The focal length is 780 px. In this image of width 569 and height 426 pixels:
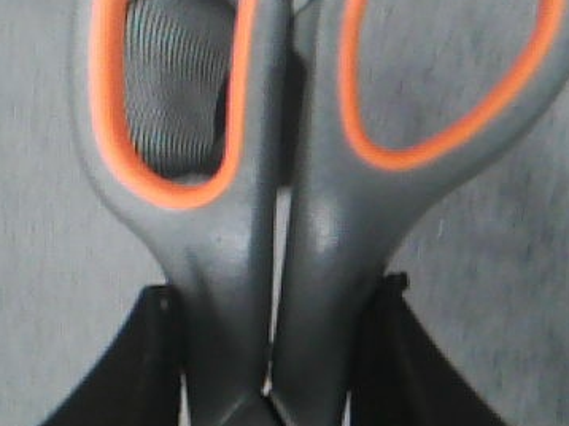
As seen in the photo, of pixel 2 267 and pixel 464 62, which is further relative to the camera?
pixel 2 267

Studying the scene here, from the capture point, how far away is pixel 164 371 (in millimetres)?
91

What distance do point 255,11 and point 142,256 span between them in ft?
1.15

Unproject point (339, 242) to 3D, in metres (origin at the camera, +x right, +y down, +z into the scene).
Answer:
(0.008, 0.004, 0.110)

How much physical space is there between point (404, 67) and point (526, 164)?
7.5 cm

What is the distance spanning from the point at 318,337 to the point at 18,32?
0.47 meters

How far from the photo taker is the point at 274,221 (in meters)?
0.12

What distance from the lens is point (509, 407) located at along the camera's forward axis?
0.34 meters

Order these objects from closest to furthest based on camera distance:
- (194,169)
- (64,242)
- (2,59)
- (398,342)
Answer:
(398,342), (194,169), (64,242), (2,59)

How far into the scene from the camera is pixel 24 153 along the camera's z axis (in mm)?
504

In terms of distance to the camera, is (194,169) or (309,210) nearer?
(309,210)

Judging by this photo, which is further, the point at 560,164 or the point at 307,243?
the point at 560,164

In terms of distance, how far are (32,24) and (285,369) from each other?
17.90 inches

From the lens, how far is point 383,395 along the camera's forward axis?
94 millimetres

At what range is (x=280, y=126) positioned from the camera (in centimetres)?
11.4

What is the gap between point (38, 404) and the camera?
47.9 cm

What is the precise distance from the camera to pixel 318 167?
0.11 m

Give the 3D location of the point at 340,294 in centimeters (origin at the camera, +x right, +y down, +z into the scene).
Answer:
(0.8, 1.1, 11.1)

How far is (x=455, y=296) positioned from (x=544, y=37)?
255mm

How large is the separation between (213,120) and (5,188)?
0.722 ft

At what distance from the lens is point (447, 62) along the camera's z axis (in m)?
0.36

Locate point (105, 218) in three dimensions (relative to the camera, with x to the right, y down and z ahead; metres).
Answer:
(-0.106, 0.003, 0.465)

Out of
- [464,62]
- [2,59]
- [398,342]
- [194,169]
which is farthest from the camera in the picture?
[2,59]
